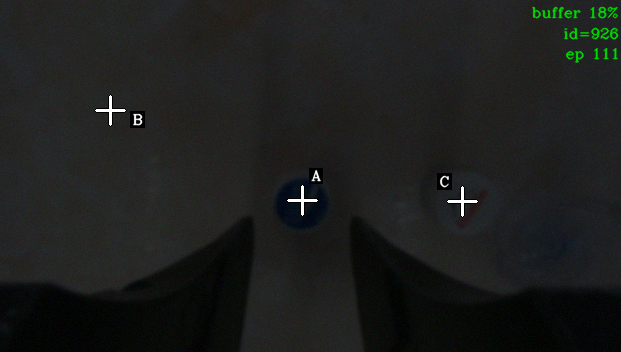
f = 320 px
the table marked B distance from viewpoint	165 mm
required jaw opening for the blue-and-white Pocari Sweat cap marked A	28 mm
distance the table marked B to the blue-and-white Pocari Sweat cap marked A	112 mm
